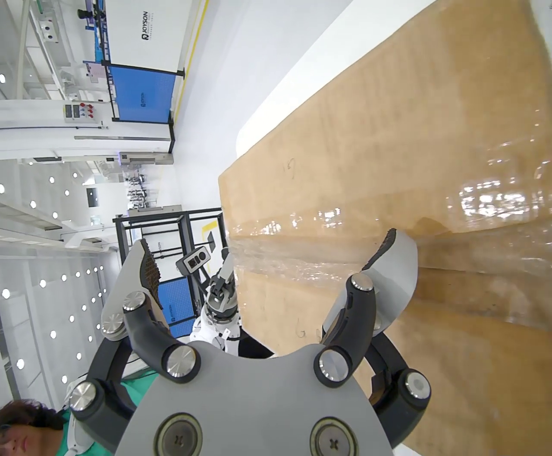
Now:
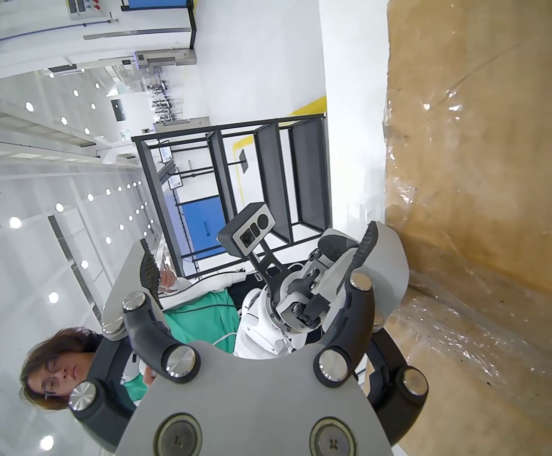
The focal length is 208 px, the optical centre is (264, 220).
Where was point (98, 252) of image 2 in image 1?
[39, 349]
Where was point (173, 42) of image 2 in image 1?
[154, 147]
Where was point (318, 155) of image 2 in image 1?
hidden
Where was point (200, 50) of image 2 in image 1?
[177, 154]
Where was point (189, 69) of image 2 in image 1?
[166, 167]
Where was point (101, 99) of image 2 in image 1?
[77, 187]
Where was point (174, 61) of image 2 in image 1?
[153, 161]
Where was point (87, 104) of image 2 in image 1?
[61, 190]
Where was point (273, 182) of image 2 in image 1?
hidden
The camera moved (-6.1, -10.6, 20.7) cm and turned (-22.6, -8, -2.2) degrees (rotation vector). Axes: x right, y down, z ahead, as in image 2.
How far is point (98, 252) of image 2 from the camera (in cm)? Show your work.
Match in image 1: (39, 349)
Lens distortion: too large to triangulate
Estimated depth ≈ 446.2 cm
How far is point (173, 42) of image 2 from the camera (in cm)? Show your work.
Match in image 1: (154, 147)
Lens distortion: too large to triangulate
Estimated depth ≈ 362.3 cm
